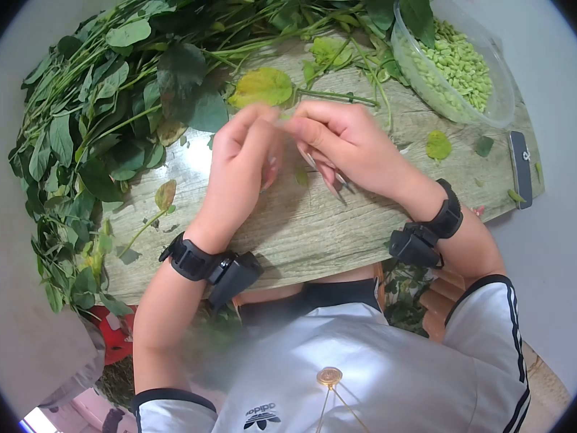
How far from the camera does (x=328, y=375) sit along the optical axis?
0.214 metres

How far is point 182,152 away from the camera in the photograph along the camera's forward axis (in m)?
0.249

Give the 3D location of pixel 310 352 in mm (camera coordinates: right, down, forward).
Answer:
(29, 183, 258)

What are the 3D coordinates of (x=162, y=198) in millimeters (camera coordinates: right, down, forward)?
(-162, -22, 251)

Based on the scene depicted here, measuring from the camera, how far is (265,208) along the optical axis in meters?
0.251

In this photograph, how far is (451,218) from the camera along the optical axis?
0.618 ft

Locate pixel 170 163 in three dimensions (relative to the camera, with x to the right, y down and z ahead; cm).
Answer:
(-15.1, -6.7, 24.9)

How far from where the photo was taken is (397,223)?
0.816ft

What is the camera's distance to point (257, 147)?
16.2cm

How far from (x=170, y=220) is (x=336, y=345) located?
0.278 m

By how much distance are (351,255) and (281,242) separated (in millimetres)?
84

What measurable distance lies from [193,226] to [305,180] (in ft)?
0.429

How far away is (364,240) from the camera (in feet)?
0.823

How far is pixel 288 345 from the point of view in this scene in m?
0.279

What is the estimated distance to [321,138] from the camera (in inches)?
6.70

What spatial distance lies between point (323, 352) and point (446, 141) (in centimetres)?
33.1
